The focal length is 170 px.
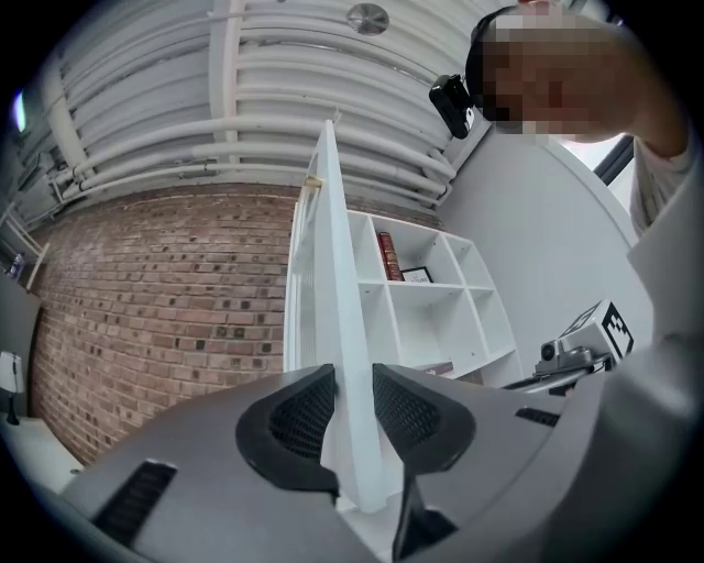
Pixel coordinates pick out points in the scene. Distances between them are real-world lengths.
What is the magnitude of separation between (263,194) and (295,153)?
34.2cm

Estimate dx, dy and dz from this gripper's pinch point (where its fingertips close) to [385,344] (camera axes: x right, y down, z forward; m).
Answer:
(0.090, 0.132, 0.361)

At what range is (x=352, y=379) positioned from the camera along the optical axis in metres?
0.102

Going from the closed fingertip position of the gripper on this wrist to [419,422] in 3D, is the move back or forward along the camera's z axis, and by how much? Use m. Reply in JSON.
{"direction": "back", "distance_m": 0.052}

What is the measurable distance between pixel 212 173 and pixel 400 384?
1.595 meters

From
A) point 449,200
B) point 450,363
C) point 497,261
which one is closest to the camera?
point 450,363

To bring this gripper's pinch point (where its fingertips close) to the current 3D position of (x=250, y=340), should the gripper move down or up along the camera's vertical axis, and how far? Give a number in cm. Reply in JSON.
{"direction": "down", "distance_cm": 17.1}

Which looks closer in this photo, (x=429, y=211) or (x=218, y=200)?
(x=218, y=200)

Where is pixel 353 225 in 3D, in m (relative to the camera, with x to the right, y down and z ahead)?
(0.005, -0.234, 0.663)

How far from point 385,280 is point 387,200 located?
111.2cm

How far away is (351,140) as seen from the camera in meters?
0.827

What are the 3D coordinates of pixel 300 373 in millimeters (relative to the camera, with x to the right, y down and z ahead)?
(-30, 54, 89)

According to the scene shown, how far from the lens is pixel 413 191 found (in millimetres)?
1229

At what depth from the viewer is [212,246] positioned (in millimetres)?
693

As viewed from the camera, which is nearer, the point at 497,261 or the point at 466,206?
the point at 497,261

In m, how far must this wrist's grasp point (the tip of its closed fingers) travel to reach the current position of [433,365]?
0.549

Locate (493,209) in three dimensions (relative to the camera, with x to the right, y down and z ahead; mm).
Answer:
(1057, -551, 966)

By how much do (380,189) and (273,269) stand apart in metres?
1.083

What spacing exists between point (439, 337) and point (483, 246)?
86.5 cm

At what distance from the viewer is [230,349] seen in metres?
0.528

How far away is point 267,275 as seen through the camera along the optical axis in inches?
28.19

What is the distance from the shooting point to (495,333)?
68.7cm

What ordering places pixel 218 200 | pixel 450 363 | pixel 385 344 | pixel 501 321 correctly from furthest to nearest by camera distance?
1. pixel 218 200
2. pixel 501 321
3. pixel 450 363
4. pixel 385 344

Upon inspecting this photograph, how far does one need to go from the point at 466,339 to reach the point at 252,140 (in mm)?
1703

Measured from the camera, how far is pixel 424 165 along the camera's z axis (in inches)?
39.24

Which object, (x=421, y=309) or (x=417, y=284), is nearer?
(x=417, y=284)

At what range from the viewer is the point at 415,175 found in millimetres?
1077
